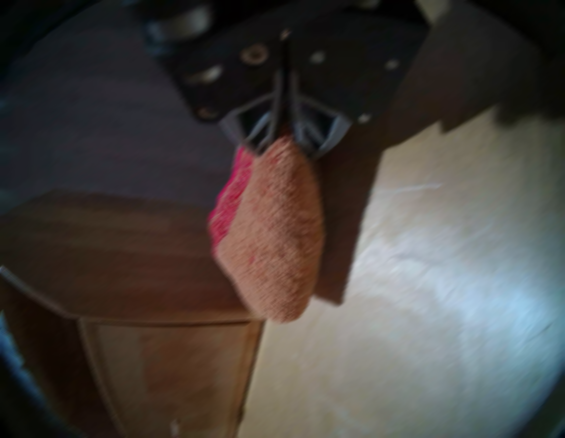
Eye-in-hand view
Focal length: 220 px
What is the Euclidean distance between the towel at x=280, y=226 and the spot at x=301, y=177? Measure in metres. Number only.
0.024
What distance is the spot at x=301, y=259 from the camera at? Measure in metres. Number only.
0.101
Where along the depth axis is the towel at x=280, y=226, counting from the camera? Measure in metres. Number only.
0.100
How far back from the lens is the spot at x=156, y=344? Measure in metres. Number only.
0.185
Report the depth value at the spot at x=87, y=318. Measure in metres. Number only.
0.153
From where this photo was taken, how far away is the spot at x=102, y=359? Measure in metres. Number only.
0.169
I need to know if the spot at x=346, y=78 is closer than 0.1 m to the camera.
yep
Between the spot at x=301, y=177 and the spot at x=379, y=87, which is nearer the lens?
spot at x=379, y=87
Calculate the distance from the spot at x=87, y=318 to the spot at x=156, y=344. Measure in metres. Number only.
0.067
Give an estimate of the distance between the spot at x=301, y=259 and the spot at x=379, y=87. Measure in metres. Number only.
0.075
